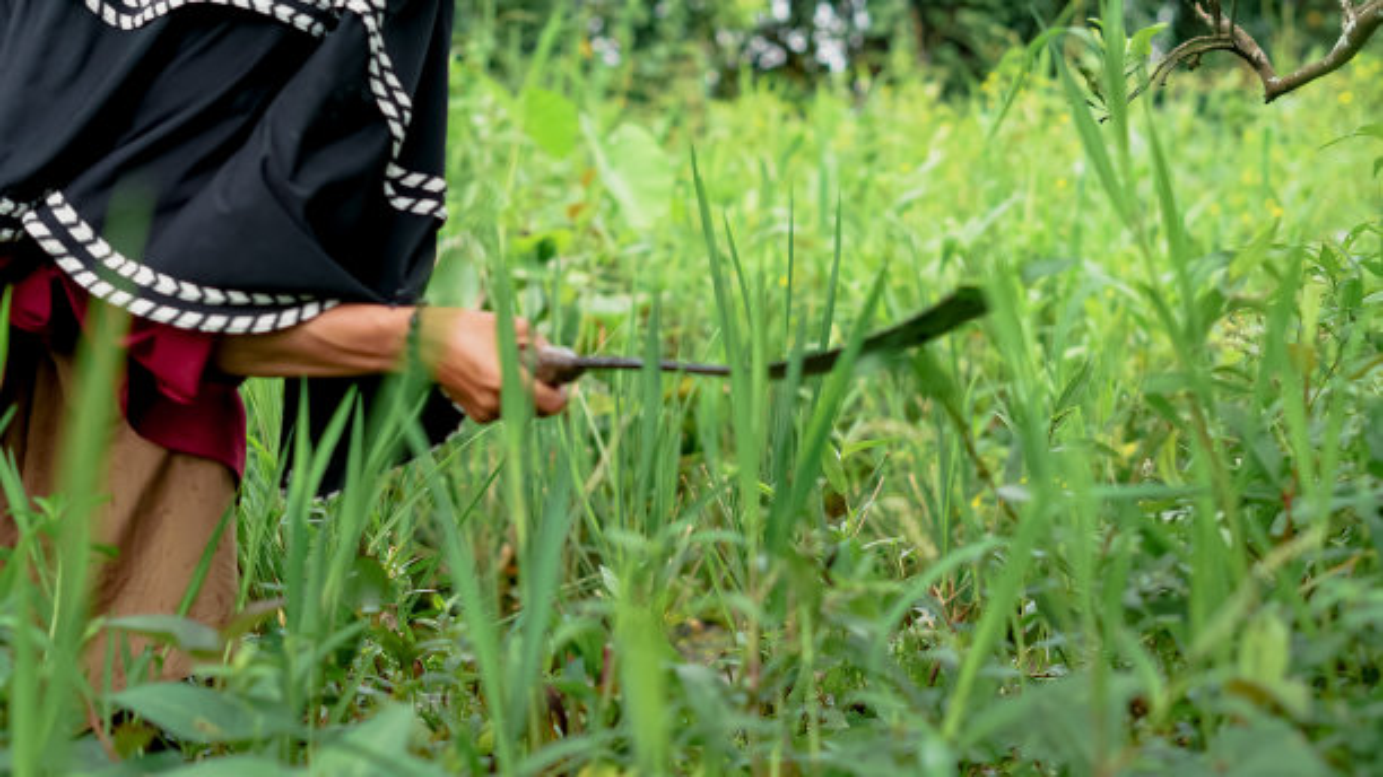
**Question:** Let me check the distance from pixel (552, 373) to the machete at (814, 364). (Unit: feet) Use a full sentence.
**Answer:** In the real scene, pixel (552, 373) and the machete at (814, 364) are separated by 0.8 ft, point to point.

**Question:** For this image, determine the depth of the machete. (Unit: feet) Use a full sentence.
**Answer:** The camera sees the machete at a depth of 6.9 ft.

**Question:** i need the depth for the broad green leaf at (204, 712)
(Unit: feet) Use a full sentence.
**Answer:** The broad green leaf at (204, 712) has a depth from the camera of 6.3 ft.

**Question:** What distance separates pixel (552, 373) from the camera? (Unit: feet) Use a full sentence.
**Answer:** Pixel (552, 373) appears at a camera distance of 7.0 ft.

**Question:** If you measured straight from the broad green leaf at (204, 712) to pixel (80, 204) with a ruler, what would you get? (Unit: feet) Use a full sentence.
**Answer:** The 3D distance between the broad green leaf at (204, 712) and pixel (80, 204) comes to 1.9 ft.

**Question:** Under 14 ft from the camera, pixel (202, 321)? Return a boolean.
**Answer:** true

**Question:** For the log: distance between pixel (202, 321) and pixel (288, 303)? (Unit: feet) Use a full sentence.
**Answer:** The 3D distance between pixel (202, 321) and pixel (288, 303) comes to 0.3 ft.

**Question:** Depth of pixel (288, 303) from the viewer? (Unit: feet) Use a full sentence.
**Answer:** The distance between the lens and pixel (288, 303) is 7.4 ft.

